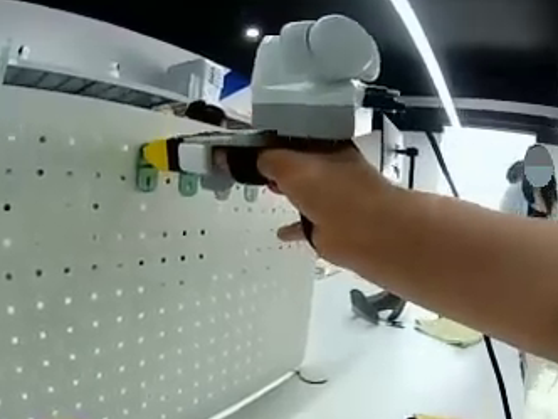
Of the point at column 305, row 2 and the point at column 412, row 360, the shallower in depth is the point at column 412, row 360.
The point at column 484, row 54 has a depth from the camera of 325.5 cm.
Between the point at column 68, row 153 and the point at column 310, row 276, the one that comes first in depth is the point at column 68, row 153.
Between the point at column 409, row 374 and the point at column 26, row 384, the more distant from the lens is the point at column 409, row 374.
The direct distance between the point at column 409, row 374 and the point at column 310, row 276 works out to 28.3 cm.
